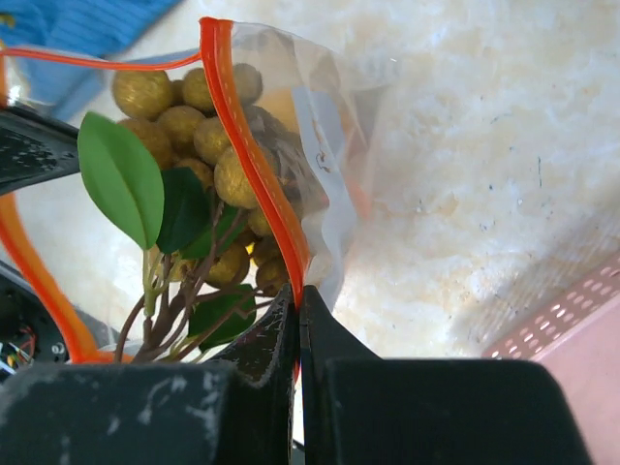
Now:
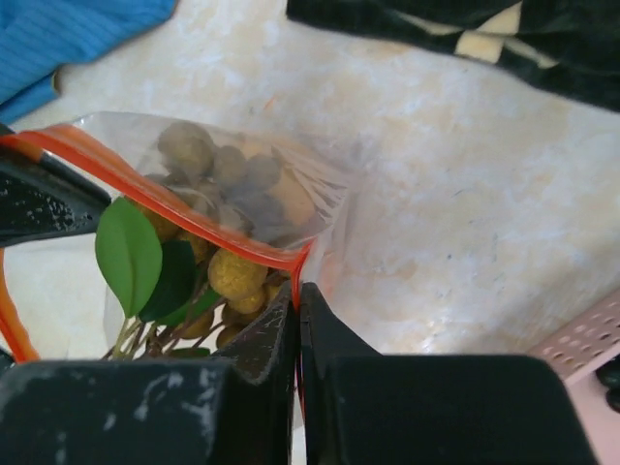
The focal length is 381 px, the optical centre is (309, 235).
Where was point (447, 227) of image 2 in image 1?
[485, 157]
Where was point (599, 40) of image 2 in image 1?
out of view
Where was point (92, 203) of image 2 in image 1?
moved
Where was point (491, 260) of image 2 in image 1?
[536, 185]
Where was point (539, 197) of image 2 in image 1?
[586, 111]
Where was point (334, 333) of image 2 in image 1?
on the gripper
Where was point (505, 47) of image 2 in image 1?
out of view
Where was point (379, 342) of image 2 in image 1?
[425, 279]
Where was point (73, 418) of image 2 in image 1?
on the gripper
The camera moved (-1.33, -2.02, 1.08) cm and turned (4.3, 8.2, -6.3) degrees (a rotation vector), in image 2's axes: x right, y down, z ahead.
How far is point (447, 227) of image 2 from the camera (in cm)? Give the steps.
Match in image 1: (485, 157)
Lens distortion: small
Without the rotation = (485, 157) rotated by (-4.3, -8.2, 6.3) degrees = (427, 205)
Shift in y = 205 - 227 = -22 px
Pixels from centre = 205 - 235 = -30 px
Depth = (focal length * move down - pixels from centre * move ahead) / shift = (381 * (-2.02) - (-30) * 1.08) / (-22) = (-769.62 - (-32.4)) / (-22) = -737.22 / (-22) = 33.5 cm
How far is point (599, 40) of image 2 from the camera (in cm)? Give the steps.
Match in image 1: out of view, so can't triangulate
Depth by eye ~ 27.6 cm
